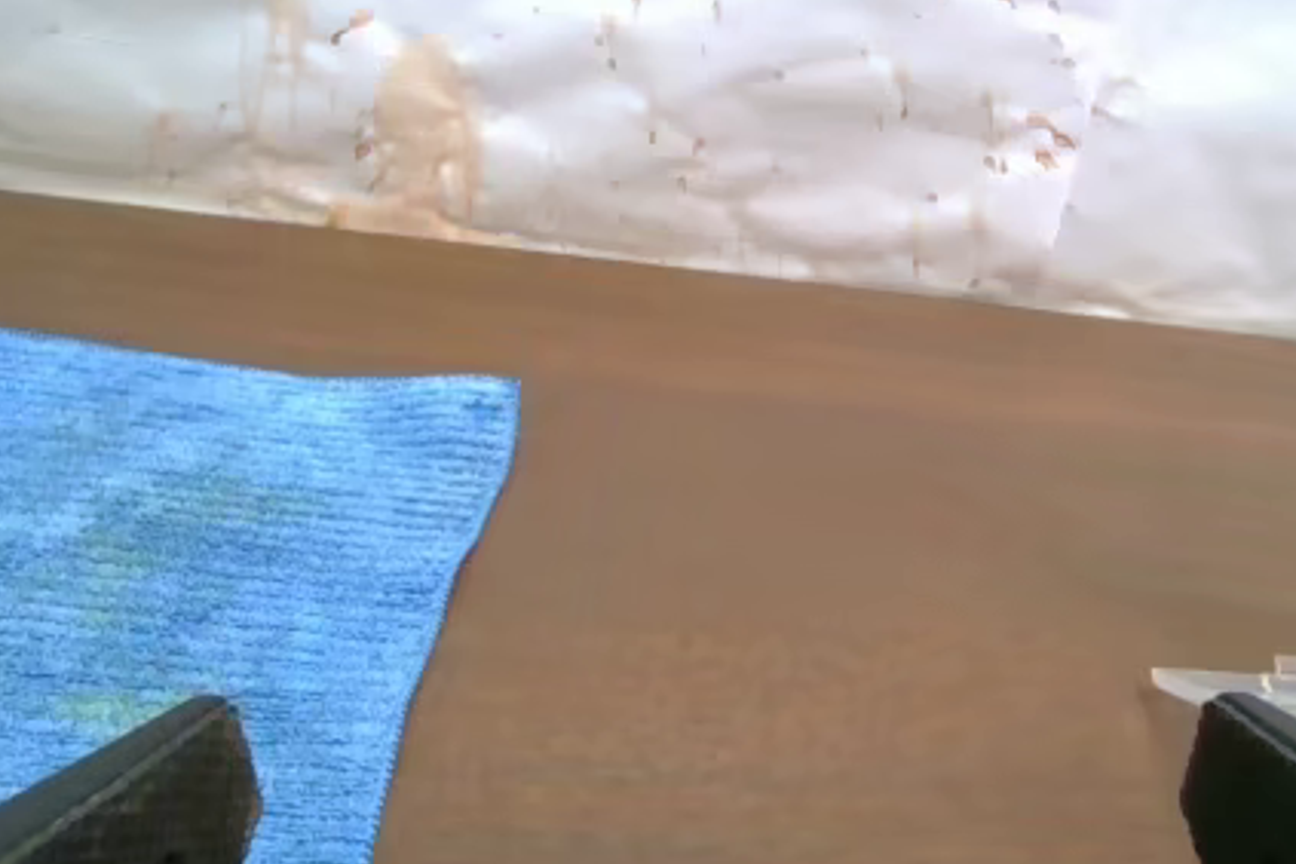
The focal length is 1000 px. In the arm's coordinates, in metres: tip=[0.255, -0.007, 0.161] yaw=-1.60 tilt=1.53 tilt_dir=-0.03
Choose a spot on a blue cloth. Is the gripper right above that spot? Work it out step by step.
Blue cloth: pixel (75, 531)
Going straight down, the gripper lands: below the image
Gap right in the image ≈ -0.209 m
Gap up in the image ≈ 0.196 m
Image right, in the arm's axes = (cos(yaw), sin(yaw)) = (cos(-1.60), sin(-1.60)) = (-0.029, -1.000)
Image up, in the arm's axes = (-sin(yaw), cos(yaw)) = (1.000, -0.029)
Move = gap right × image right + gap up × image up = -0.209 × (-0.029, -1.000) + 0.196 × (1.000, -0.029) = (0.202, 0.203) m
Goal = tip + move = (0.255, -0.007) + (0.202, 0.203) = (0.457, 0.196) m
Length of the move = √(0.202² + 0.203²) = 0.286 m
Lined up (within 0.02 m)? 0.286 ≥ 0.02, so no
